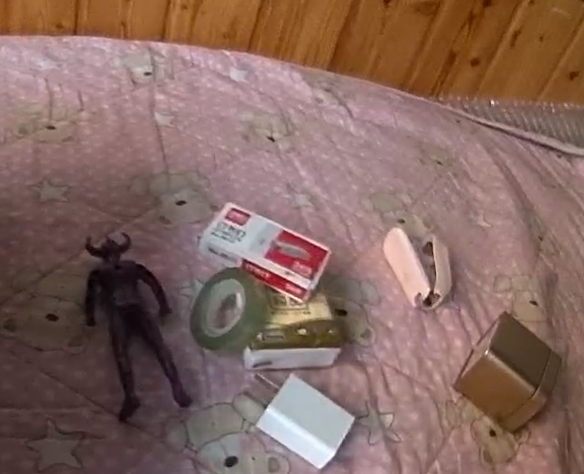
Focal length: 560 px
Input: Tell me how far it is between the surface at (460, 284) and the surface at (259, 377). (Unit: millimetres) Digits only.
Output: 198
Input: From the camera's point of view, is the surface at (28, 375) more than 100 mm away?
Output: Yep.
Input: quick q: the surface at (227, 162) farther from cam than the surface at (259, 377)?
Output: Yep.
Input: Need the closer of the surface at (247, 222) and the surface at (473, 66) to the camera.
Output: surface at (247, 222)
Input: Any idea how far the surface at (247, 222) is from the surface at (28, 375)? (Unit: millimetres) Digits only.
Output: 151
Input: Measure the straight-line distance from the surface at (335, 207) to the surface at (473, 66). (Unit: millimetres) Digits only.
Output: 331
Input: Find the distance between the surface at (335, 207) and the camera. (Unit: millimetres) Digits only.
Output: 434
Input: What distance separates the surface at (460, 284) from the camera? (Unit: millimetres) Digits only.
Output: 420
